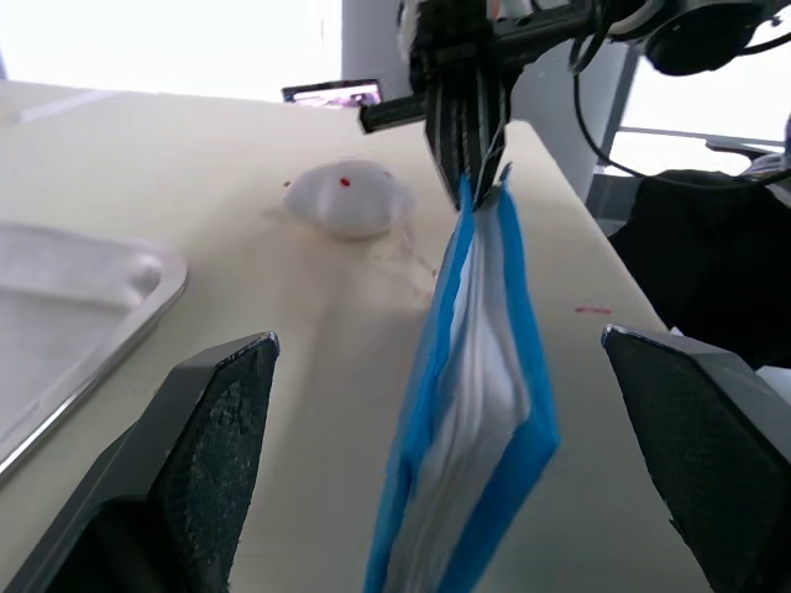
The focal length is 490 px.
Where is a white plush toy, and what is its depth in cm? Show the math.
Position in the image: (350, 198)
Edges: (304, 173), (400, 222)
Apparent span = √((400 - 304)² + (222 - 173)²) = 108 px
Actual span ≈ 7.3 cm
Depth = focal length × actual span / apparent span = 490 × 7.3 / 108 = 33.1 cm
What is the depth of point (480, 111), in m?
0.21
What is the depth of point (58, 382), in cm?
16.9
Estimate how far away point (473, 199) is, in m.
0.20
